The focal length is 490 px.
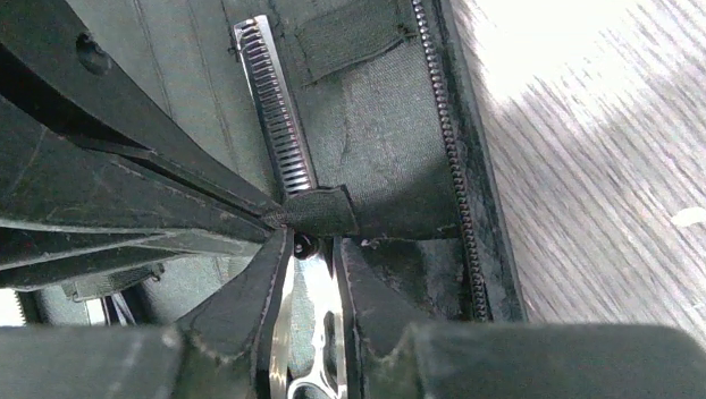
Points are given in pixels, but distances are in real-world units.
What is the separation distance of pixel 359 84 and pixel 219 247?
6.3 centimetres

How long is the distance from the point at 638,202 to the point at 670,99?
0.077ft

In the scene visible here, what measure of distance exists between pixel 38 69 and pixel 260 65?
73 mm

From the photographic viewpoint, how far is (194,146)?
0.12m

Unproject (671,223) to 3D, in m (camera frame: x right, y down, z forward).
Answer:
(0.070, 0.005, 0.112)

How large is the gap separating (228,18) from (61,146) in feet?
0.27

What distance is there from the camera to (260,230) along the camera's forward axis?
5.68 inches

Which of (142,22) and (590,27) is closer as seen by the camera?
(590,27)

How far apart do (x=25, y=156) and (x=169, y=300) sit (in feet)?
0.40

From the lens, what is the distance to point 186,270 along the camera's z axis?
0.602 ft

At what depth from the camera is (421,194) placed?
0.446 feet

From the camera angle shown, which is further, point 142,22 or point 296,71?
point 142,22

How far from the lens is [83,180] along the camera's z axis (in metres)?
0.09

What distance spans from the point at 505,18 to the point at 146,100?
87 mm

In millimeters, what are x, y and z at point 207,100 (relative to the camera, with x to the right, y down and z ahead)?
(-50, -34, 163)

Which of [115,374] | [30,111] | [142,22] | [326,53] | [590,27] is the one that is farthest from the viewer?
[142,22]

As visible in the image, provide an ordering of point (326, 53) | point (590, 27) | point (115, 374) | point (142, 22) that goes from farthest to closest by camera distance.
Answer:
point (142, 22), point (326, 53), point (590, 27), point (115, 374)

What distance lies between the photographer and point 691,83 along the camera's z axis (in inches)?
4.09

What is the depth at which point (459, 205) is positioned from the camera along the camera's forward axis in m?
0.13

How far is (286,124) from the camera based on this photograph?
0.487ft

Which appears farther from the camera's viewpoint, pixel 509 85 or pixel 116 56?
pixel 116 56

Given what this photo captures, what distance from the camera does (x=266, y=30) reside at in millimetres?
145

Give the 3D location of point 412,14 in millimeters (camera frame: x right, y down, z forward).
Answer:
(15, -48, 126)
